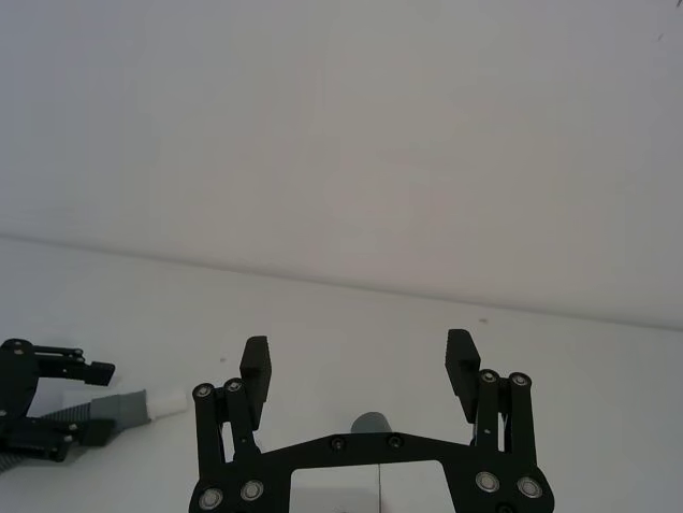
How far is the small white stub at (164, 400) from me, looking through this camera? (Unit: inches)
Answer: 12.7 in
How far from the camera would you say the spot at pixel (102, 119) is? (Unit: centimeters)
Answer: 48.5 cm
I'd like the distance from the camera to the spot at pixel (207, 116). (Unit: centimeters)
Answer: 45.9 cm
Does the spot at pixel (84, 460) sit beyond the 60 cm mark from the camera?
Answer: no
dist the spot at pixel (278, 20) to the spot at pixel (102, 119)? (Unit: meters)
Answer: 0.244 m
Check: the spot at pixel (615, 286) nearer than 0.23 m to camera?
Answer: no
